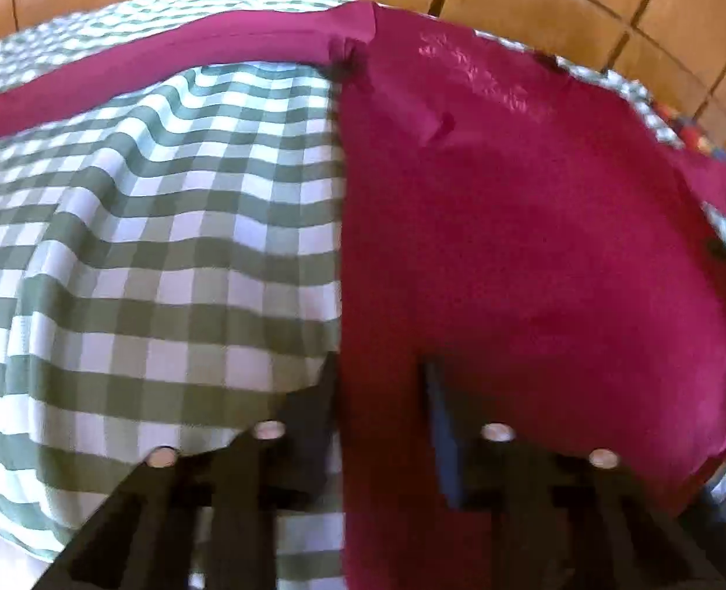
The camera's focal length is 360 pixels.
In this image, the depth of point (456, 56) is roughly 0.269 m.
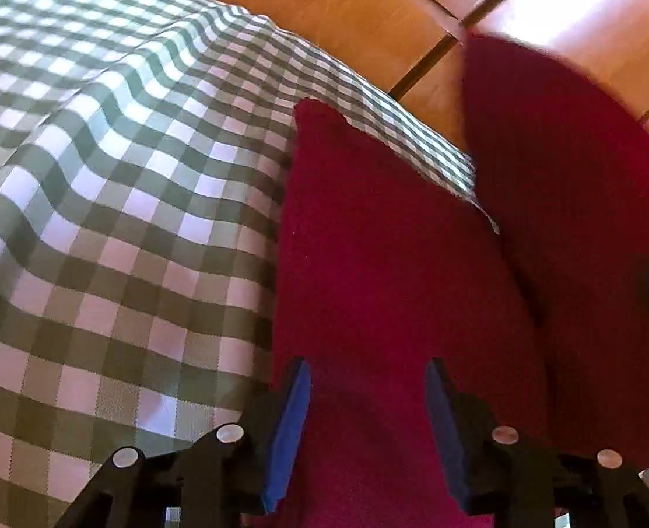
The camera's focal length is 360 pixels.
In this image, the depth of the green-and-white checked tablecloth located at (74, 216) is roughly 0.126 m.
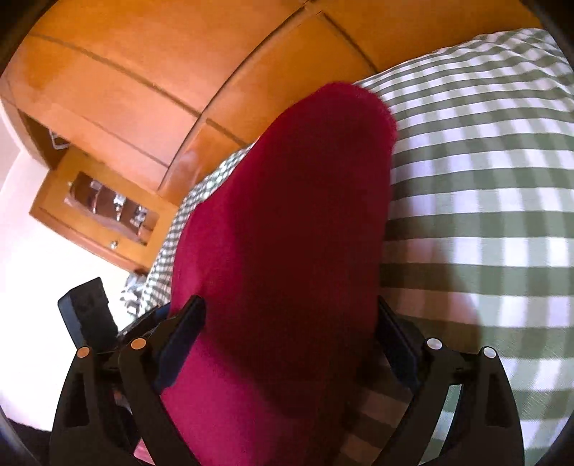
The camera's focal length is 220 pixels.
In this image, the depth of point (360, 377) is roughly 0.124 m.
